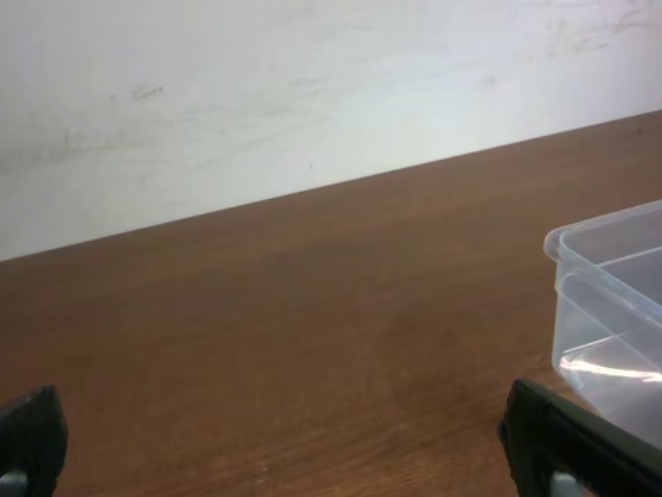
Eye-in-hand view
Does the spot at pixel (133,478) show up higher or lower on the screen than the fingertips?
In the frame, the spot at pixel (133,478) appears lower than the fingertips.
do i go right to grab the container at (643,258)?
Yep.
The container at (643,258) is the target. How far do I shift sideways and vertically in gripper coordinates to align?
The gripper should go 226 millimeters to the right and 61 millimeters down.
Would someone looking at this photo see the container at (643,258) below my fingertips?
Nope.
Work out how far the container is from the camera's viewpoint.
Roughly 286 millimeters from the viewpoint.
